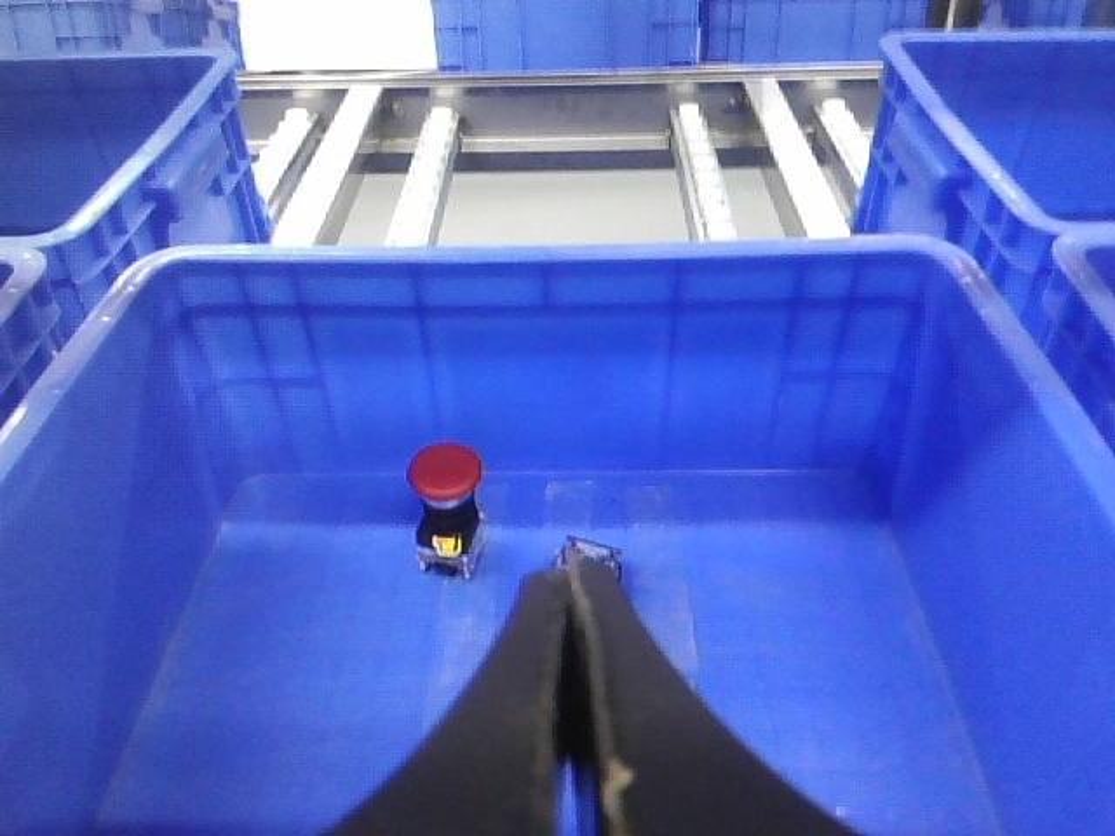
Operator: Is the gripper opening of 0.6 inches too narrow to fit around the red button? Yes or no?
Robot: yes
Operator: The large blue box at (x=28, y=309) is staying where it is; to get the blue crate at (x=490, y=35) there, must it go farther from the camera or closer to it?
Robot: closer
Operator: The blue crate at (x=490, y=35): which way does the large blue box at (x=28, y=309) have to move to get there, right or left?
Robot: right
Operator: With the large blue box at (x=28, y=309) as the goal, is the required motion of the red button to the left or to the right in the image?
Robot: left
